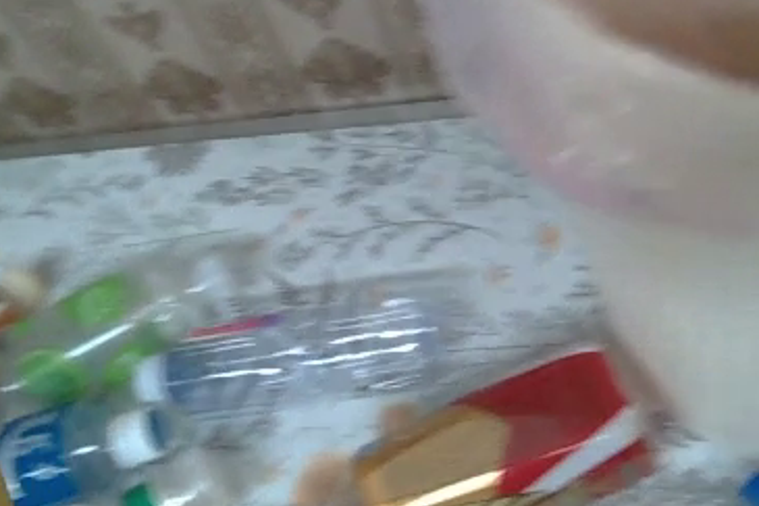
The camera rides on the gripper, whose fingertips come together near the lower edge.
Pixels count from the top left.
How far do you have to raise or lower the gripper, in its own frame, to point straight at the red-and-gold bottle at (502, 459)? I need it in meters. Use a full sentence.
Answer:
The up/down move of the end effector in its own frame that lines it up with the red-and-gold bottle at (502, 459) is 0.207 meters down.
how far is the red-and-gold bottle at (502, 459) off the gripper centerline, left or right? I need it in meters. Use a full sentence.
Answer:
Measured sideways from the fingers, the position of the red-and-gold bottle at (502, 459) is 0.047 meters to the right.
